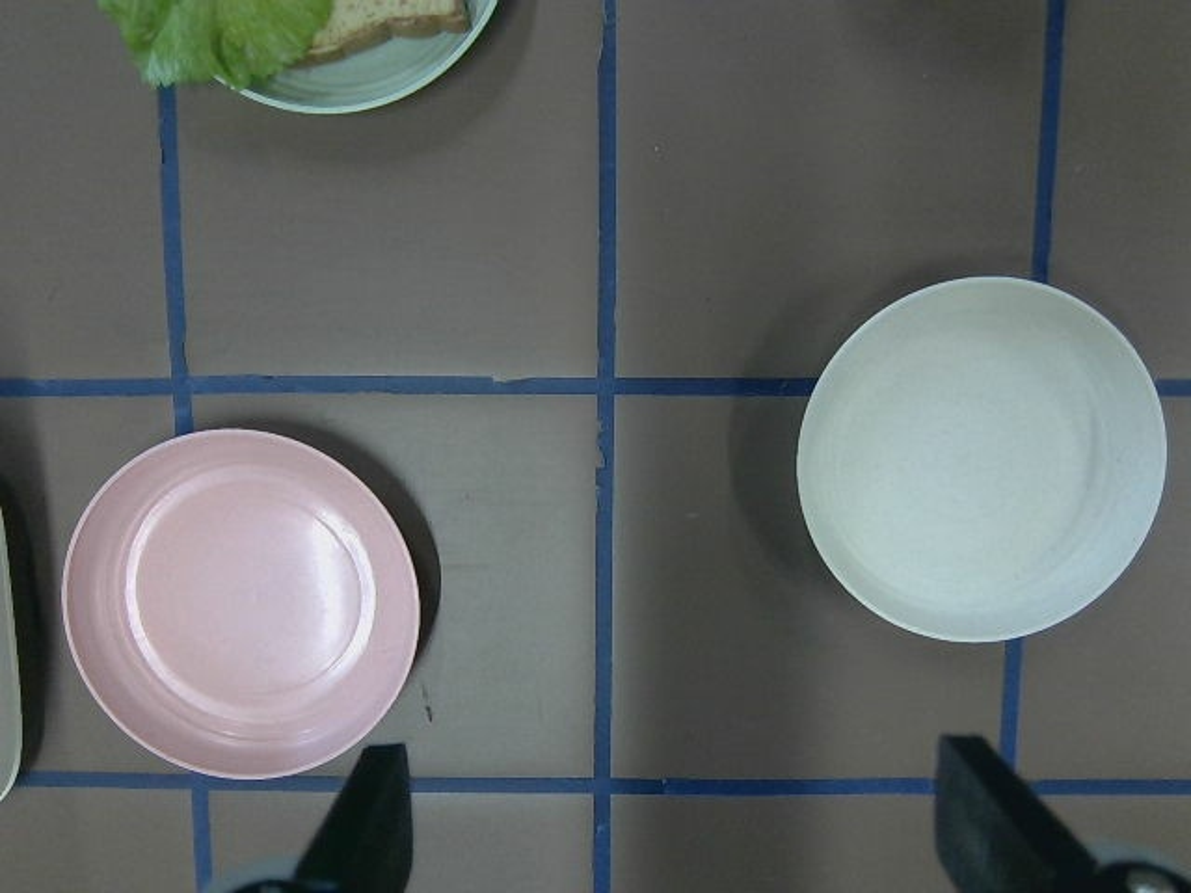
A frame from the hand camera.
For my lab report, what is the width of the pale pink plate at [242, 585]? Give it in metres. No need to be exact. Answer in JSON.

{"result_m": 0.20}

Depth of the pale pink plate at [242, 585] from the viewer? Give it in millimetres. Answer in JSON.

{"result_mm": 508}

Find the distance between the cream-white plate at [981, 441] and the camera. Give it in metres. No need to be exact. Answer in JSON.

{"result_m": 0.49}

